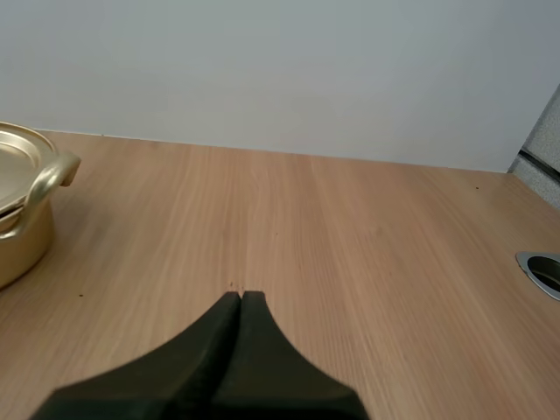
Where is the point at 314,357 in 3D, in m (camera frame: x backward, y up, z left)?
(-0.237, -0.101, -0.023)

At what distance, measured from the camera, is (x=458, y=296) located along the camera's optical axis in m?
0.303

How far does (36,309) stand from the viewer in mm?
238

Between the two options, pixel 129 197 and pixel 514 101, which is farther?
pixel 514 101

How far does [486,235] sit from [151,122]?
0.439m

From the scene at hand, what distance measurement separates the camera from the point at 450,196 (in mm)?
447

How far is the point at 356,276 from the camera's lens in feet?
1.004

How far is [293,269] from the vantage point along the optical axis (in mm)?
303

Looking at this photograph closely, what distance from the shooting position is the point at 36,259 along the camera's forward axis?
261 millimetres

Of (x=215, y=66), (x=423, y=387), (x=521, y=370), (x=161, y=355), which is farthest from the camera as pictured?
(x=215, y=66)

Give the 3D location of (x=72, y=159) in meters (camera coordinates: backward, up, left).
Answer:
(-0.233, 0.037, 0.145)

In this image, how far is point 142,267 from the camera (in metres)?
0.282

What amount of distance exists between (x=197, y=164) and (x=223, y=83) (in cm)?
10.7

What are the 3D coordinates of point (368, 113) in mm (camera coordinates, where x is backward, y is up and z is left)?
(-460, 136, -118)

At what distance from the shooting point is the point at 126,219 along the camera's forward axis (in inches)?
12.90

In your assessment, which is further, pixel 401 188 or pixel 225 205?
pixel 401 188

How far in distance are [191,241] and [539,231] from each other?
0.410 metres

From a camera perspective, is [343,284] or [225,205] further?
[225,205]

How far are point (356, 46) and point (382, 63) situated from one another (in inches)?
1.61

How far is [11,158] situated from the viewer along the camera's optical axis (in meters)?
0.267

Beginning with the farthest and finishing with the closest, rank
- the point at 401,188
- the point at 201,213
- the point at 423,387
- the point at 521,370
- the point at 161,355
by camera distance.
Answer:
the point at 401,188 > the point at 201,213 > the point at 521,370 > the point at 423,387 > the point at 161,355

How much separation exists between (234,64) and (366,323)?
0.330 meters

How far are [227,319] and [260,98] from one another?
15.34 inches
